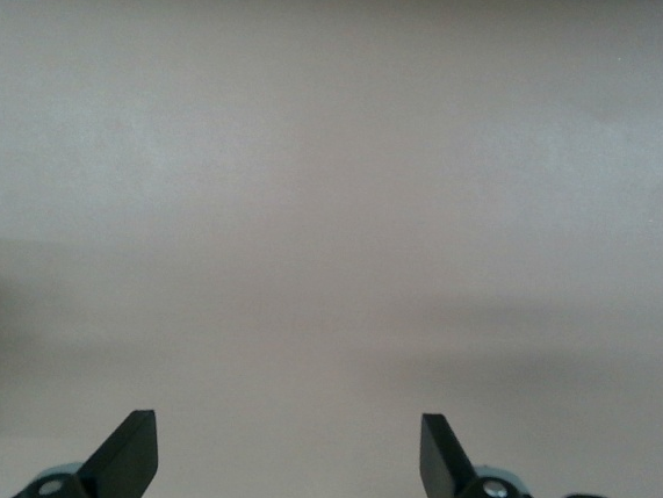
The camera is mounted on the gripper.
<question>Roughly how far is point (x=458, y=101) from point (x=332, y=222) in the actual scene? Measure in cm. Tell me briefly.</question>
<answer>In the real scene, point (x=458, y=101) and point (x=332, y=222) are separated by 20.2 cm, point to point.</answer>
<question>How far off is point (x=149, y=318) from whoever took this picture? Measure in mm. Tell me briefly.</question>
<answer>From the viewpoint of this photo, point (x=149, y=318) is 545 mm away.</answer>
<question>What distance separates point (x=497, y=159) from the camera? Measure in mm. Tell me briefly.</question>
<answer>The z-distance from the camera to point (x=497, y=159) is 533 mm.</answer>
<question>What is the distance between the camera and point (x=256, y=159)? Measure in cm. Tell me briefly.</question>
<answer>The distance between the lens and point (x=256, y=159) is 53.1 cm.</answer>
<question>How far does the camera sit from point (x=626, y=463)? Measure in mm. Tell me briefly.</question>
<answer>The depth of point (x=626, y=463) is 563 mm.</answer>
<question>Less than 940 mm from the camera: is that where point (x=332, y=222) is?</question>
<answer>Yes.</answer>
